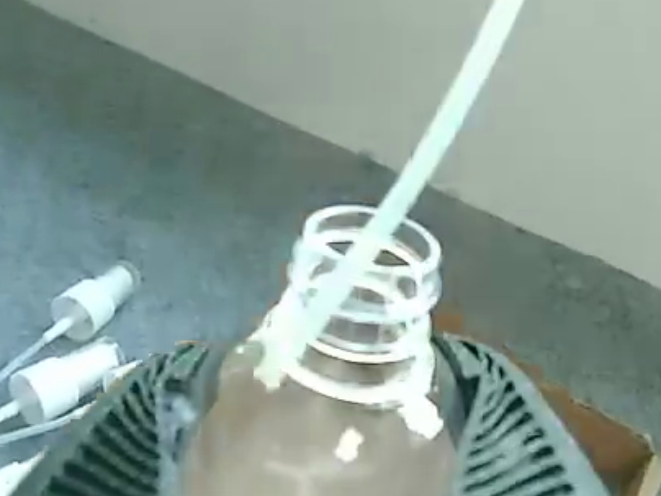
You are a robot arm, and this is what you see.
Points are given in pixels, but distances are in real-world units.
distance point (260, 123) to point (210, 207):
4 inches.
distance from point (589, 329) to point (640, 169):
4 inches.
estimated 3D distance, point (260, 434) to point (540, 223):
15 inches.
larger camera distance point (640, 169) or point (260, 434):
Point (640, 169).
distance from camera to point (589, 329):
16 inches.
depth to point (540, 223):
18 inches.
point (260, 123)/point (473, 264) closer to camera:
Point (473, 264).
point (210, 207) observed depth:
17 inches.
